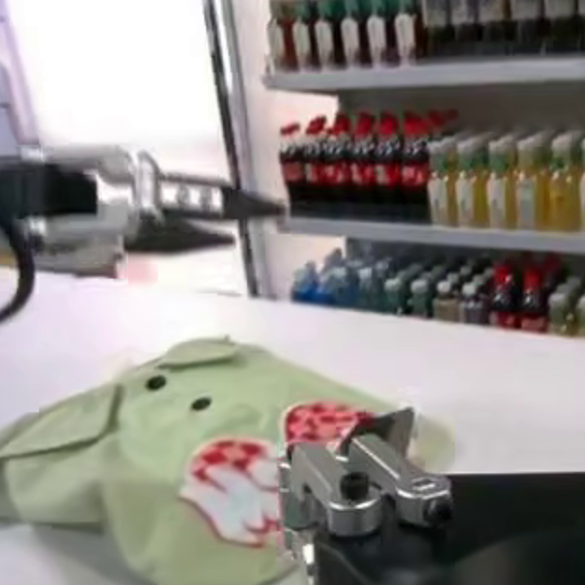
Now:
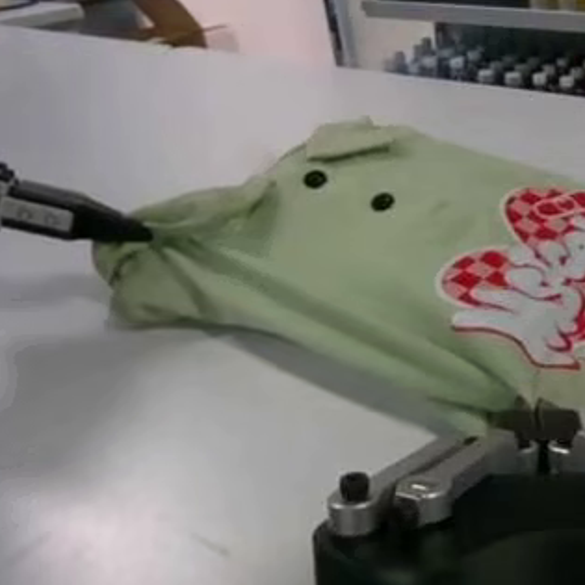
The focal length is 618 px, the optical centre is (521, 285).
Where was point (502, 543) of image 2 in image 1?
on the gripper
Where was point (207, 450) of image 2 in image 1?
out of view
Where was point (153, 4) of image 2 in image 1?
hidden
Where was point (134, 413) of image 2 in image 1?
out of view
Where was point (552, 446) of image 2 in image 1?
out of view
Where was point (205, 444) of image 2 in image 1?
out of view
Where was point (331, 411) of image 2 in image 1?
out of view
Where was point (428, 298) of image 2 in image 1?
hidden
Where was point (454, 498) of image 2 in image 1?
on the gripper
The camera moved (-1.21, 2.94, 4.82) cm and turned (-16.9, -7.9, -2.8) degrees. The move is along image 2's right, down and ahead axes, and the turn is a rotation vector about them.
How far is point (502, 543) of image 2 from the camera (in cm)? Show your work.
Same point in image 1: it moves with the camera, so can't triangulate
Depth by eye ≈ 14.2 cm
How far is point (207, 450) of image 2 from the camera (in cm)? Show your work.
Same point in image 1: out of view, so can't triangulate
Depth by eye ≈ 26.8 cm
